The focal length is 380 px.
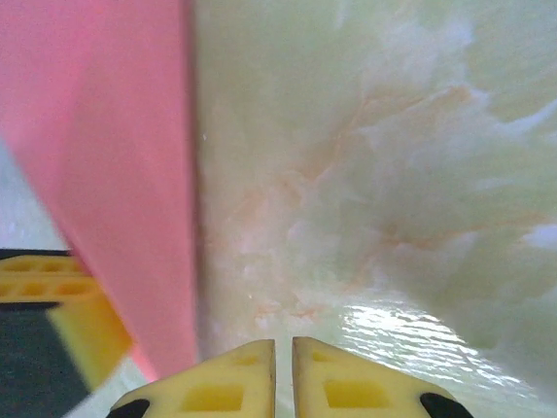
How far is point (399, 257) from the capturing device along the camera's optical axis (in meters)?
0.101

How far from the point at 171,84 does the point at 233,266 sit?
7.3 centimetres

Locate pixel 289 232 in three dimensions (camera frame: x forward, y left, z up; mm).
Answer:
(125, -4, -8)

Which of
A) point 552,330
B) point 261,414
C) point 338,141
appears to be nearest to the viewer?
point 261,414

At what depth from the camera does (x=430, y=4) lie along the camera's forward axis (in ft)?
0.271

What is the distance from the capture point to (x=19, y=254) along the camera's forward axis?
157 mm

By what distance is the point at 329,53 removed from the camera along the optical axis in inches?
3.97

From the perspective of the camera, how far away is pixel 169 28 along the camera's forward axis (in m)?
0.136

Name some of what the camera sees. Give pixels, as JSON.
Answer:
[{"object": "paper plane", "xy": [110, 169]}]

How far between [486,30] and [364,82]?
0.029 meters

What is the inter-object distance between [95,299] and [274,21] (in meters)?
0.107

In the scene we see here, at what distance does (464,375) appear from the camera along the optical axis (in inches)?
3.80

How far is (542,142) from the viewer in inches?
2.95

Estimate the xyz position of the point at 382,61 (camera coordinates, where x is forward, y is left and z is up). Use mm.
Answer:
(92, -25, 36)

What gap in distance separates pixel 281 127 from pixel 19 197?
0.968ft

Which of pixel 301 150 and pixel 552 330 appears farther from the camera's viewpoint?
pixel 301 150

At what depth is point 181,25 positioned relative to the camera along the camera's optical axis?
13.4cm

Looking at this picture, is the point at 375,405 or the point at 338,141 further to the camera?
the point at 338,141
